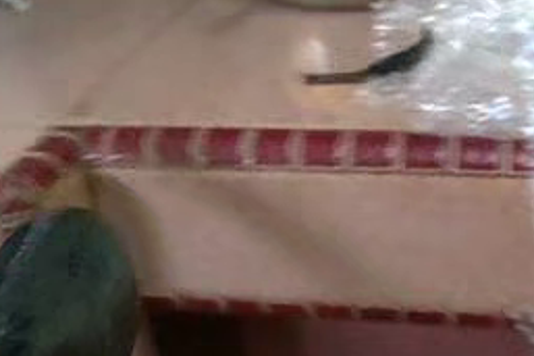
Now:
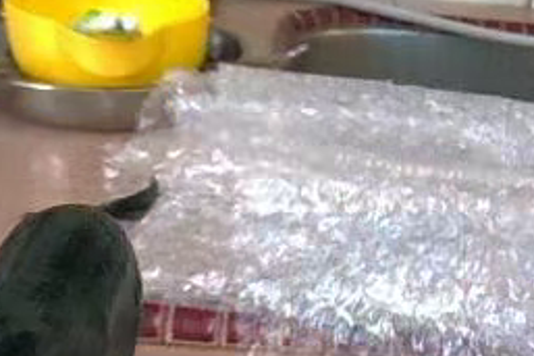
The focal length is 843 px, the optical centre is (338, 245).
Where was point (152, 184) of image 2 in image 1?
[424, 35]
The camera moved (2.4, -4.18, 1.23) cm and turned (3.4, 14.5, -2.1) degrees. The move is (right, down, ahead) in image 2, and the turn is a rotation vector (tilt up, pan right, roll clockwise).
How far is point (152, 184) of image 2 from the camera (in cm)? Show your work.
Same point in image 1: (424, 35)
Lens distortion: small
With the camera's turn undone = (424, 35) rotated by (-3.4, -14.5, 2.1) degrees = (216, 86)
Shift in y = 86 − 184 = -98 px
Pixels from centre = 86 − 245 = -159 px
Depth = (focal length × move down − pixels from centre × move ahead) / shift = (843 × (-4.18) − (-159) × 1.23) / (-98) = (-3523.74 − (-195.57)) / (-98) = -3328.17 / (-98) = 34.0 cm
